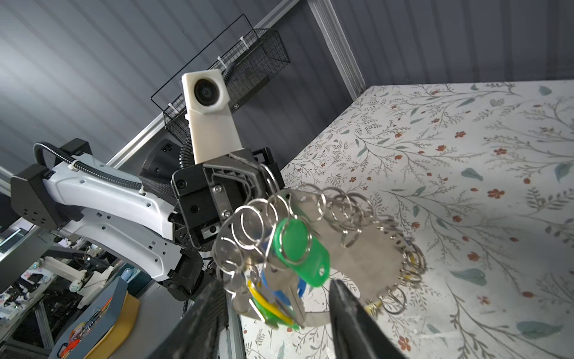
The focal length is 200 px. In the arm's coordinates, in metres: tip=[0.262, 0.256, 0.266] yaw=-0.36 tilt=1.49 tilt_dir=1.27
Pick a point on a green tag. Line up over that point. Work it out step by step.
Green tag: pixel (315, 264)
Spot straight below the gripper: (294, 307)
Gap right in the image ≈ 0.018 m
Gap up in the image ≈ 0.013 m
Image right, in the arm's axes = (cos(yaw), sin(yaw)) = (cos(-0.36), sin(-0.36)) = (0.936, -0.352)
Image up, in the arm's axes = (-sin(yaw), cos(yaw)) = (0.352, 0.936)
Move = gap right * image right + gap up * image up = 0.018 * (0.936, -0.352) + 0.013 * (0.352, 0.936) = (0.021, 0.006) m
New position = tip + move = (0.262, 0.256) + (0.021, 0.006) = (0.283, 0.262) m
Distance to move = sqrt(0.021^2 + 0.006^2) = 0.022 m
Lined up to begin with (within 0.02 m)? 0.022 >= 0.02, so no
